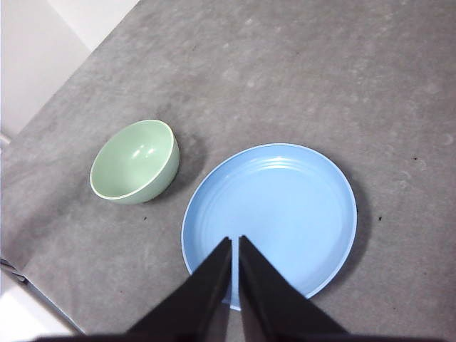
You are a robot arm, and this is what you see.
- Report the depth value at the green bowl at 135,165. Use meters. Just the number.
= 0.524
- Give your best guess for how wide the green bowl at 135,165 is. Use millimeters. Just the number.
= 135
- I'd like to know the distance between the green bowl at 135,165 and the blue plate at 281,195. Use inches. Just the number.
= 10.3
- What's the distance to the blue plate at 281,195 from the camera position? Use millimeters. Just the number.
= 384
